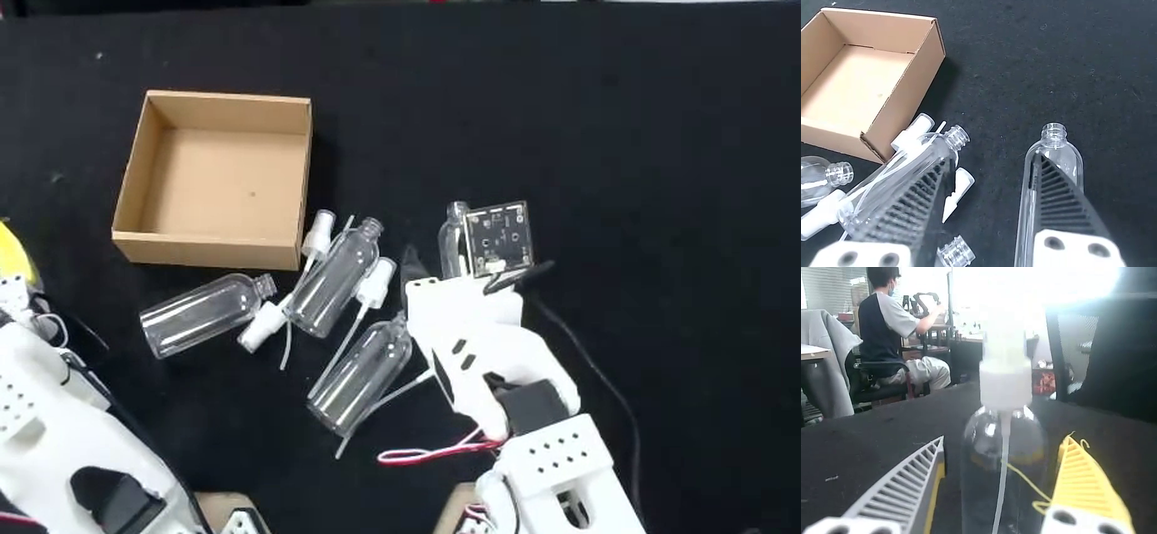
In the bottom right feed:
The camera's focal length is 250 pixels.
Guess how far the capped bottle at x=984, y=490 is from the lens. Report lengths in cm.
11.2
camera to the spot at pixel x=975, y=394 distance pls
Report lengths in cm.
50.5
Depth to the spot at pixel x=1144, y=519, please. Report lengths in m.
0.195
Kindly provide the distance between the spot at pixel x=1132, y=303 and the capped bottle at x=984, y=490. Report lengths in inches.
18.5
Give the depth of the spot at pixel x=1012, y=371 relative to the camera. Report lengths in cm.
9.7
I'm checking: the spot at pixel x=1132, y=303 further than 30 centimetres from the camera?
Yes.
